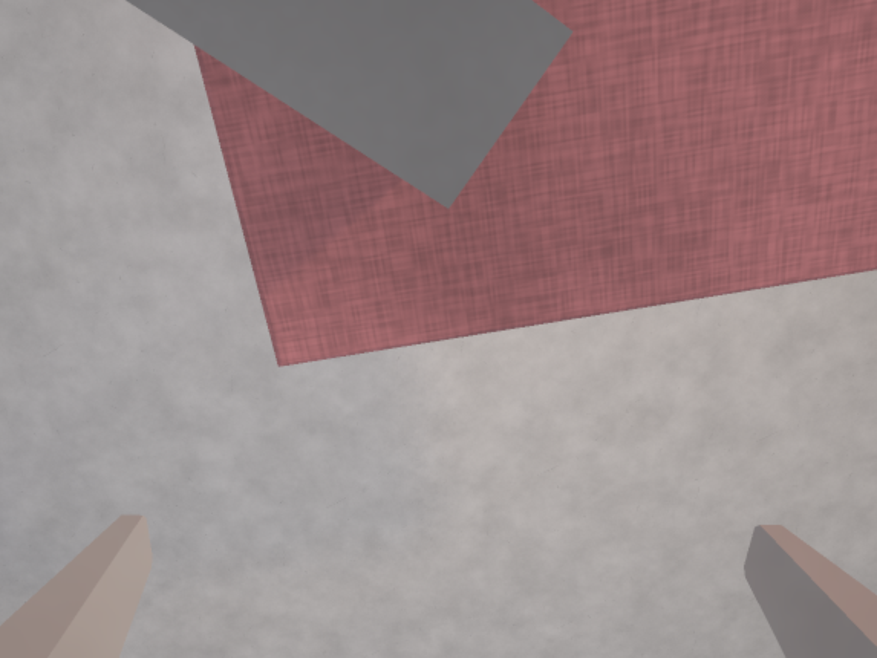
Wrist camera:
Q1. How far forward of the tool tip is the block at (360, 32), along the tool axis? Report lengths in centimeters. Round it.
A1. The block at (360, 32): 5 cm.

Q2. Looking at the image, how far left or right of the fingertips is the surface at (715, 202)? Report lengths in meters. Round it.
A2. Close to 0.09 m right.

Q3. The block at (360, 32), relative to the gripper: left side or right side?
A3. Confirmed: left.

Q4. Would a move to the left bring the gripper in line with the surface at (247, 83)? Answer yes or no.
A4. yes

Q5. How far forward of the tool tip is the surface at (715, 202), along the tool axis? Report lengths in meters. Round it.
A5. Still 0.11 m.

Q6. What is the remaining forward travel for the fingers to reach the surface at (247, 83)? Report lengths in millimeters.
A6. Still 104 mm.

